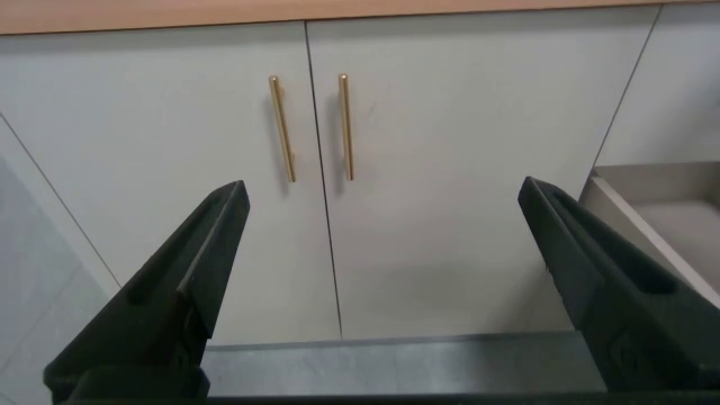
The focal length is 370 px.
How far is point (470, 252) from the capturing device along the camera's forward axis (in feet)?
2.078

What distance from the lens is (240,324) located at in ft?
2.484

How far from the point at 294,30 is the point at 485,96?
23.9cm

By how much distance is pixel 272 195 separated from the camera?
0.546 meters

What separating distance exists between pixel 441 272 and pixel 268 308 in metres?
0.341

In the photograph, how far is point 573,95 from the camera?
45.6 centimetres

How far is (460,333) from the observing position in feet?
2.616

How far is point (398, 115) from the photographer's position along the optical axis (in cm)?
46.8

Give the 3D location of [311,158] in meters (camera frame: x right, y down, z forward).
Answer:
(-0.060, -0.065, 0.506)

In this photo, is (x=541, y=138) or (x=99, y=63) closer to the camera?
(x=99, y=63)

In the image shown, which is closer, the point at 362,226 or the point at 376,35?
the point at 376,35

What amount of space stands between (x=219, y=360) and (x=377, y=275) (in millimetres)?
483

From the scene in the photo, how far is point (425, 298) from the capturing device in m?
0.716

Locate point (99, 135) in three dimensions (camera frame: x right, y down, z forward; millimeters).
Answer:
(-333, -92, 483)

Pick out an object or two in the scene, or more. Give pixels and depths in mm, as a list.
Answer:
- white cabinet doors [451,169]: 522 mm

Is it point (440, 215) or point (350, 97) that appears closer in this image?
point (350, 97)

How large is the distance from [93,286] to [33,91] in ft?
1.175

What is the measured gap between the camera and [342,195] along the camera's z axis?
54.8 centimetres
